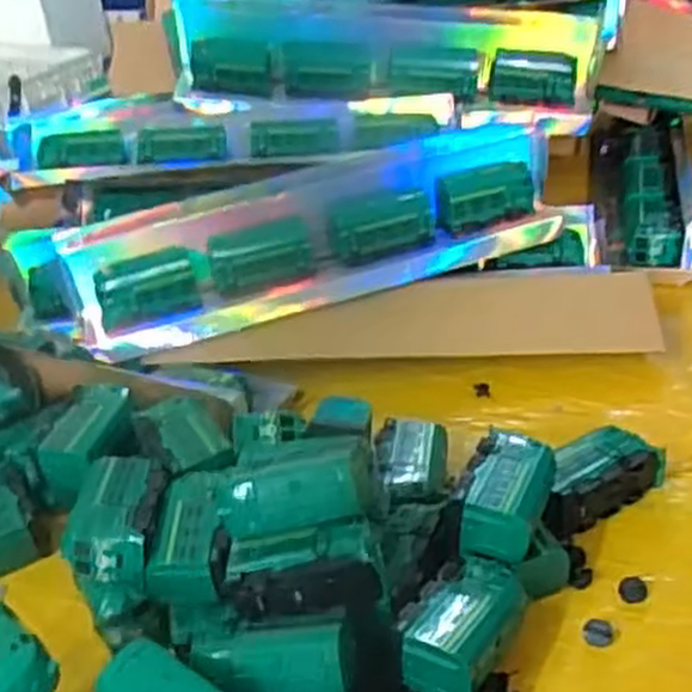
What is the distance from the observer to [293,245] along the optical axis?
85.9 cm

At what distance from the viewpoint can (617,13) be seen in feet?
3.642

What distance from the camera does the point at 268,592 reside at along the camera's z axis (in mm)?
528

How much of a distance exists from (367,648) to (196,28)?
0.784 m

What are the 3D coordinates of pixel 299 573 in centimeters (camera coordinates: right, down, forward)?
(-2.8, 13.5, 52.8)

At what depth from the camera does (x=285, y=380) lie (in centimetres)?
85.9

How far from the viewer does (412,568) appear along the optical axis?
1.814 feet

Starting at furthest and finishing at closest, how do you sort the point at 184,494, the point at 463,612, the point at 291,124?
the point at 291,124, the point at 184,494, the point at 463,612

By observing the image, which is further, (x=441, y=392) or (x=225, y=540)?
(x=441, y=392)

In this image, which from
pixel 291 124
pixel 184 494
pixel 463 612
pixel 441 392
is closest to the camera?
pixel 463 612

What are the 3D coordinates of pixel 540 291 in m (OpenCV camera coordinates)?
(0.189, -0.053, 0.876)

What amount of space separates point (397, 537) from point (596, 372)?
335 millimetres

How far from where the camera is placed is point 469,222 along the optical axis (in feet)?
2.856

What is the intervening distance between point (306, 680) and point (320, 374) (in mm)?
415

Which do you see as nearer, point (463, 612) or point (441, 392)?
point (463, 612)

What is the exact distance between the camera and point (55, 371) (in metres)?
0.814

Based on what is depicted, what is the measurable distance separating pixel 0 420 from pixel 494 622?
0.461 meters

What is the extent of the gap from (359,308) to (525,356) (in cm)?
16.9

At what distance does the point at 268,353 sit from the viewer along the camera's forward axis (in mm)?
867

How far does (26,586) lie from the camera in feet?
2.174

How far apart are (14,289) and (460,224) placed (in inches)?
19.70

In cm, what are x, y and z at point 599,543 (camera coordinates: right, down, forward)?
(17.7, 13.8, 62.0)

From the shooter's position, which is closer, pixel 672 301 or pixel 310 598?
pixel 310 598
